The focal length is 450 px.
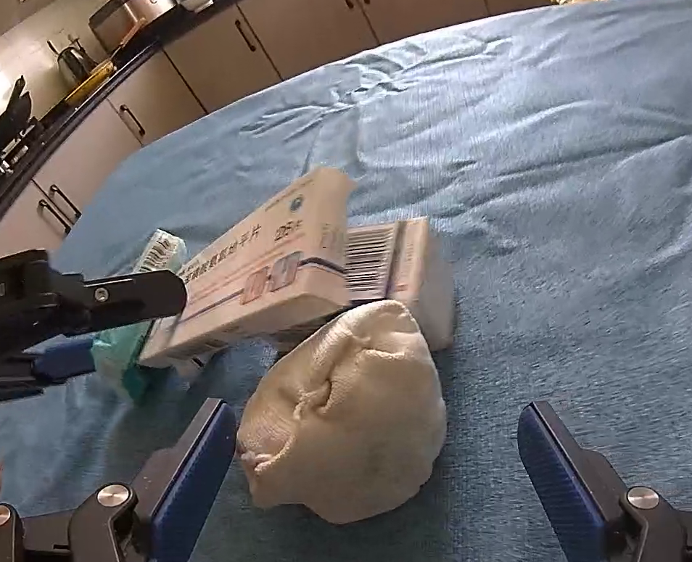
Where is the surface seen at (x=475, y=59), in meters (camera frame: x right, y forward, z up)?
(0.094, 0.292, 0.166)

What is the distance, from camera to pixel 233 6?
1.23 m

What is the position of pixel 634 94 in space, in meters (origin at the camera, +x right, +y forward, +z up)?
(0.160, 0.195, 0.106)

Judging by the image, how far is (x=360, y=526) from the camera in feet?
0.42

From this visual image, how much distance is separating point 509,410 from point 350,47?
1402mm

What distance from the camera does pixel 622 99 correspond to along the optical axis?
197 mm

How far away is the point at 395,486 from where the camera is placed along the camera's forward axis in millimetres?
115

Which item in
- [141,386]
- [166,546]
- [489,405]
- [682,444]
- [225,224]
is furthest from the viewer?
[225,224]

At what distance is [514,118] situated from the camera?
0.22m

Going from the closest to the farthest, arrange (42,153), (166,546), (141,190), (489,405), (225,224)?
1. (166,546)
2. (489,405)
3. (225,224)
4. (141,190)
5. (42,153)

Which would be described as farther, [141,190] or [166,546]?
[141,190]

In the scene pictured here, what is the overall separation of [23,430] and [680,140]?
0.44 metres

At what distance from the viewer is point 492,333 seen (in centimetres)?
15.1

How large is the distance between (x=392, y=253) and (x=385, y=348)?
4.5 centimetres

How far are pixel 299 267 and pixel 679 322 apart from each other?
12.5 cm

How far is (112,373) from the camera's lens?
18.2cm

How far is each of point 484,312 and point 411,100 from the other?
0.18 meters

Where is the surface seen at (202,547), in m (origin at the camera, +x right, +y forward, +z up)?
(-0.057, 0.143, -0.102)

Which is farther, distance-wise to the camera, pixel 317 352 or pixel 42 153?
pixel 42 153

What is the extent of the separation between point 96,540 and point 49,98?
198.9 cm

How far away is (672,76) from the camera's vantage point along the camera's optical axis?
19.1 cm

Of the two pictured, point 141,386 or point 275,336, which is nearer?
point 275,336

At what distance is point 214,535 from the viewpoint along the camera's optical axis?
0.475ft
